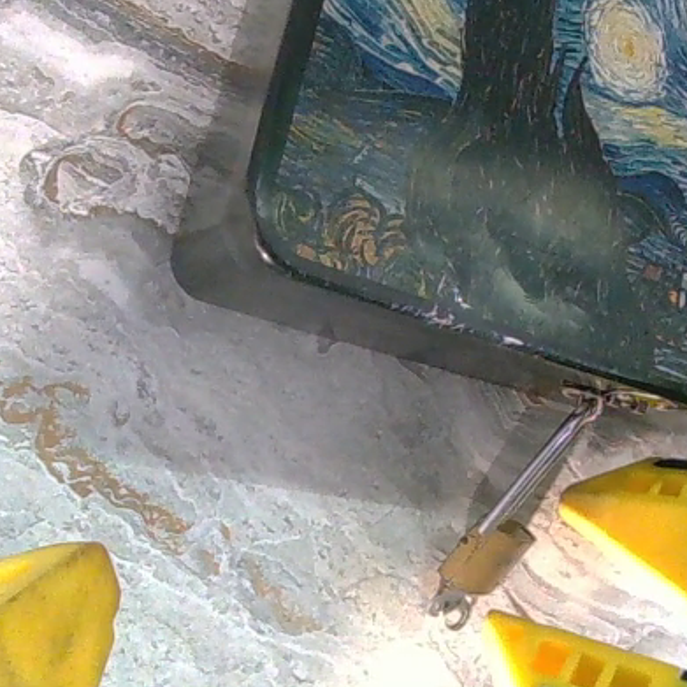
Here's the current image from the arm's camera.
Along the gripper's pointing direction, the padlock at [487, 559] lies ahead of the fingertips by 10.8 cm.
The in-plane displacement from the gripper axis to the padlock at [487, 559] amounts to 1.1 cm right and 10.4 cm down.
